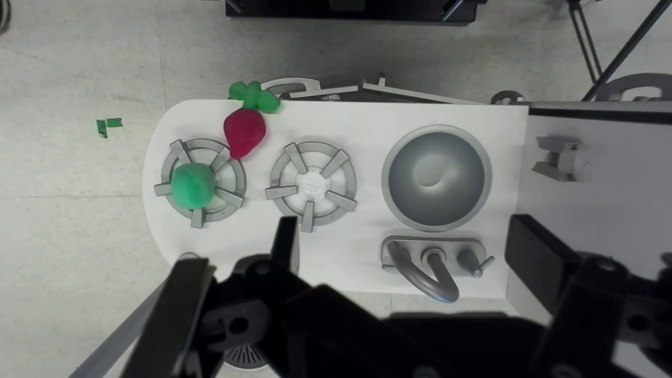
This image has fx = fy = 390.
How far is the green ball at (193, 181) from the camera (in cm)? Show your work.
True size ≈ 6.5 cm
Edges: (193, 163), (193, 209)
Apparent size = 209 - 163 = 46 px
Depth = focal length * true size / apparent size = 390 * 6.5 / 46 = 55.1 cm
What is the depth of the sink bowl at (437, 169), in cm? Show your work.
True size ≈ 16.0 cm
Edges: (382, 178), (491, 178)
Apparent size = 491 - 382 = 109 px
Depth = focal length * true size / apparent size = 390 * 16.0 / 109 = 57.2 cm
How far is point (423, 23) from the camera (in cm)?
92.2
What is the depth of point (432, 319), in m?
0.096
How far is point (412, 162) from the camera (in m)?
0.582
